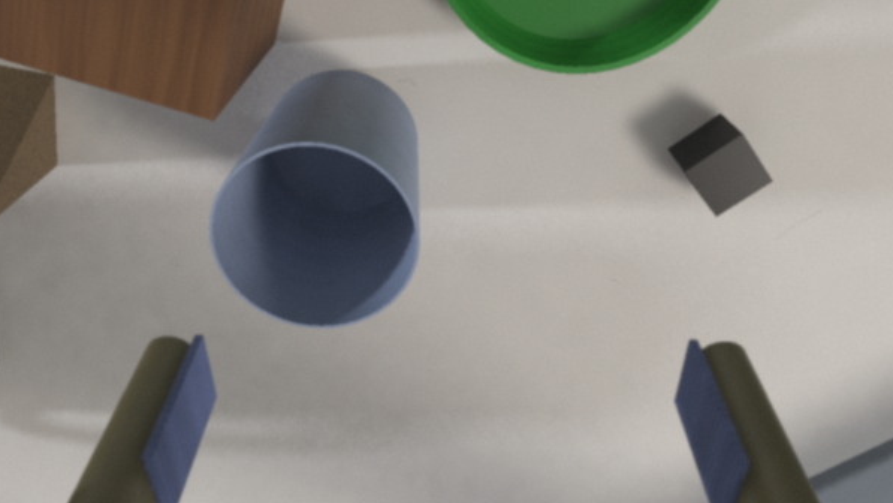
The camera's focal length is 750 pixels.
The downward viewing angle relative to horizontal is 61 deg.
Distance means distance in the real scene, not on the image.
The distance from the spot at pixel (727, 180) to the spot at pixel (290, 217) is 173 mm.
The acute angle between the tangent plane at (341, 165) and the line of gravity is 90 deg.
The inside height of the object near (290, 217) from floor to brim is 84 mm.
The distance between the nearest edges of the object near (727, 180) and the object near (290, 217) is 104 mm.
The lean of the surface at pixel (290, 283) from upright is 1 deg.
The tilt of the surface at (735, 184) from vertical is 90 deg.
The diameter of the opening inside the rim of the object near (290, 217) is 63 mm.
